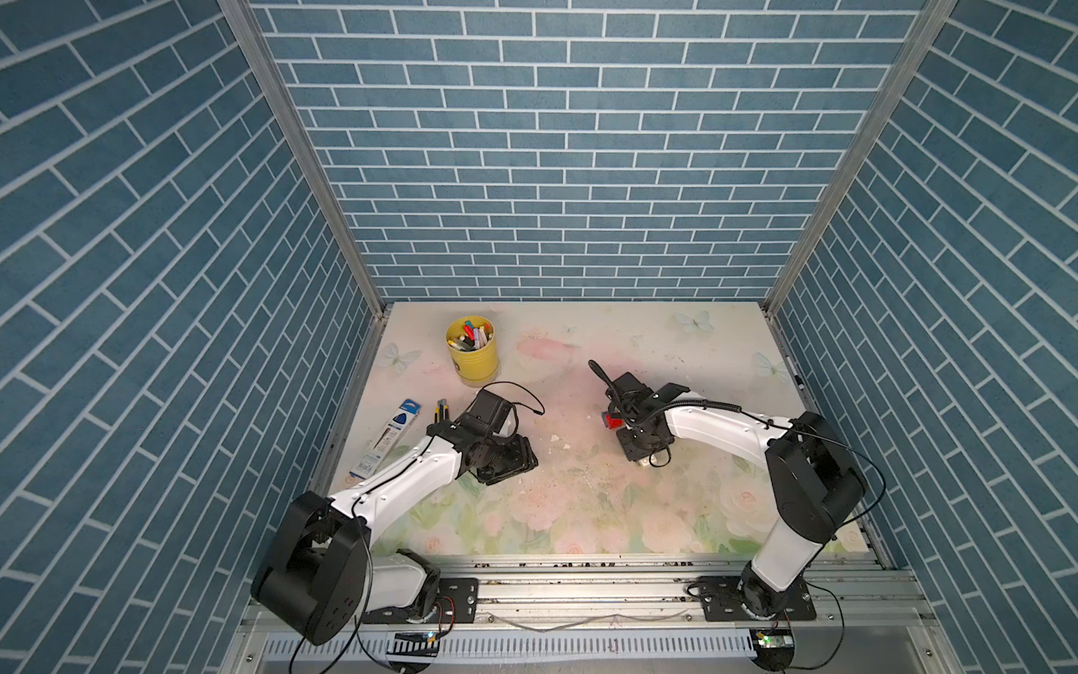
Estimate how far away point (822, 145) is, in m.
0.909
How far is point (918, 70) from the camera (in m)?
0.771
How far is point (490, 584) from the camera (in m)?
0.779
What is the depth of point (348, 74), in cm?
79.8
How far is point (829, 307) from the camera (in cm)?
101.6
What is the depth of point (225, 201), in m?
0.696
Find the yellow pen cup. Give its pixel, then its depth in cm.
(472, 341), 100.9 cm
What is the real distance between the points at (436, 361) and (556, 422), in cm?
36.7
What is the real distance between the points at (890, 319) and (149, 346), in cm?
125.5
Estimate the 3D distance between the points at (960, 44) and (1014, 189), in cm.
29.1
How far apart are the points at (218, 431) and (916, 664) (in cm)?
123.8
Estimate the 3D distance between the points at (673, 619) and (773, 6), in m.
1.093
